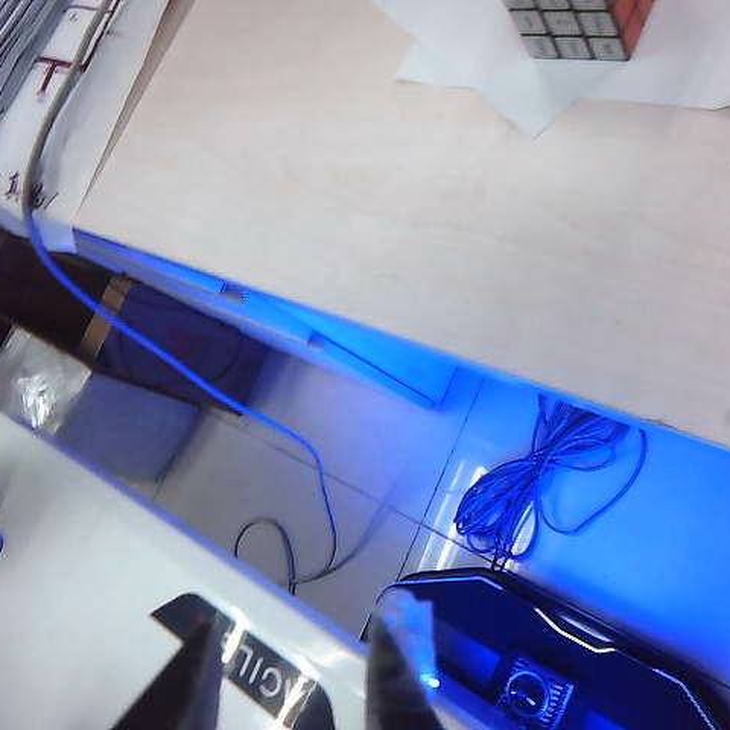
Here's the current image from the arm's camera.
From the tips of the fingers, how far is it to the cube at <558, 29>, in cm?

35.4

